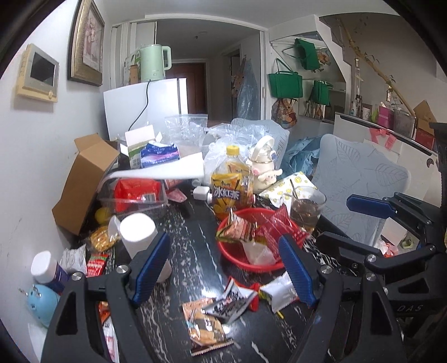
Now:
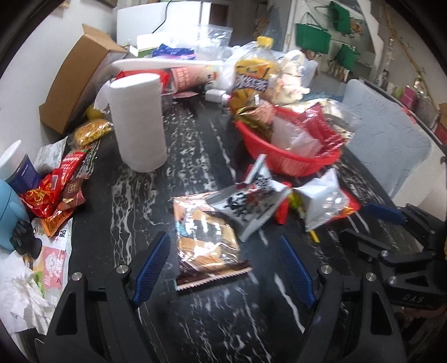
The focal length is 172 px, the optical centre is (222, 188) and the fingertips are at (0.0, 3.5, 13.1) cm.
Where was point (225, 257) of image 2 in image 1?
[217, 337]
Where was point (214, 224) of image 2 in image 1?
[209, 320]
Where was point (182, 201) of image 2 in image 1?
[187, 308]
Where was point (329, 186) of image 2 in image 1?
[285, 285]
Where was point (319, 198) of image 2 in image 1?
[278, 293]
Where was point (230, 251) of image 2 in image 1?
[219, 334]
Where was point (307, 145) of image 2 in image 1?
[268, 257]
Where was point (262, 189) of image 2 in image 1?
[234, 300]
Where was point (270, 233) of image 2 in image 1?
[247, 317]
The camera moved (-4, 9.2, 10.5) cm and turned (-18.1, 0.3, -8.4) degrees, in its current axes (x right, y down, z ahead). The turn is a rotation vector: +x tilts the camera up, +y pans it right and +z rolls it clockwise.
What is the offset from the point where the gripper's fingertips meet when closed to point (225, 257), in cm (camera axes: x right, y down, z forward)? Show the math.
Match in image 1: (217, 337)
Lens distortion: too large to triangulate
Depth by eye ≈ 14.1 cm
Right of the camera ≈ 0.3 cm
Down from the camera ≈ 5.9 cm
From the fingertips = (right, down, depth) - fingertips = (0.3, 5.9, 14.1) - (0.0, 3.5, 13.1) = (0.3, 2.4, 1.0) cm
Would closing now pinch that exact spot? no
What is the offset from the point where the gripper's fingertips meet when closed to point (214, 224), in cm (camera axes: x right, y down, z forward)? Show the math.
Match in image 1: (209, 320)
Lens distortion: too large to triangulate
Depth by eye ≈ 16.1 cm
Right of the camera = (x - centre x) × depth / focal length = (214 - 222) × 16.1 / 172 = -0.7 cm
Down from the camera = (y - centre y) × depth / focal length = (224 - 188) × 16.1 / 172 = 3.4 cm
From the fingertips = (right, down, depth) - fingertips = (-0.7, 3.4, 16.1) - (0.0, 3.5, 13.1) = (-0.7, -0.1, 3.0) cm
Would closing now pinch that exact spot? no
